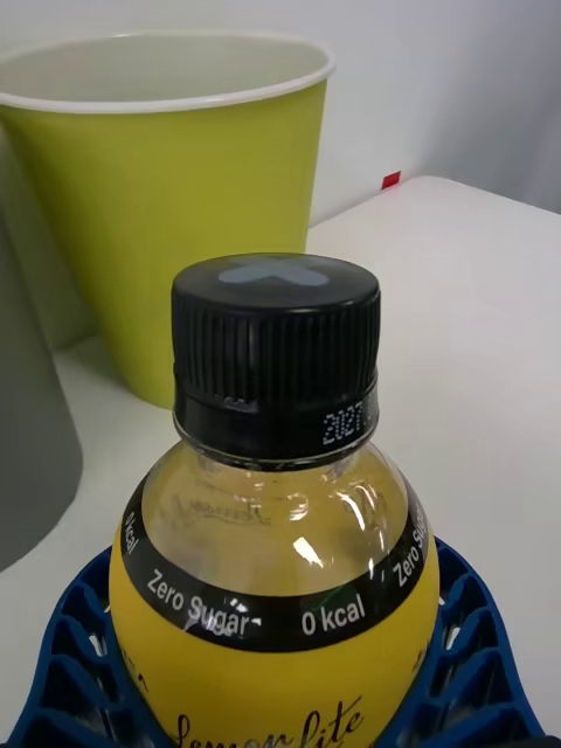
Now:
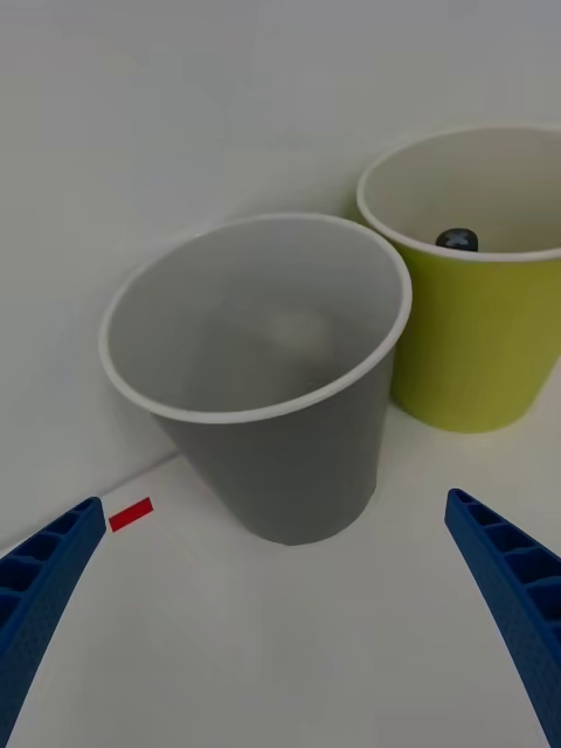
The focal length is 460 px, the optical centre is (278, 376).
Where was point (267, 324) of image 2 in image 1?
out of view
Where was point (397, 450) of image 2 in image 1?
[118, 438]
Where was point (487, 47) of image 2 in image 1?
out of view
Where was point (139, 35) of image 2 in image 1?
out of view
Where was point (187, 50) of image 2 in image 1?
out of view
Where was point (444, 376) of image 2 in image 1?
[143, 324]
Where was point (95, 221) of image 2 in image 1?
out of view
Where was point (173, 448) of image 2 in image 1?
out of view
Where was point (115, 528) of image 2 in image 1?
out of view
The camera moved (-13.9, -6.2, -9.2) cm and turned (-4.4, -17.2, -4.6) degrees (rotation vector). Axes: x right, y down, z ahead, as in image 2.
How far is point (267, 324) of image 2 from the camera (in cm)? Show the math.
In image 1: out of view, so can't triangulate
Depth by eye ≈ 41.5 cm
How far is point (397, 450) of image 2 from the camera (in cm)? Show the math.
In image 1: (118, 438)
Lens distortion: small
With the camera's turn undone = (118, 438) rotated by (4.4, 17.2, 4.6) degrees = (260, 393)
Disparity in x = 260 - 397 = -137 px
Pixels from centre = 260 - 278 = -18 px
Depth = (focal length * move right - pixels from centre * move ahead) / disparity = (460 * (-13.9) - (-18) * (-9.2)) / (-137) = (-6394 - 165.6) / (-137) = -6559.6 / (-137) = 47.9 cm
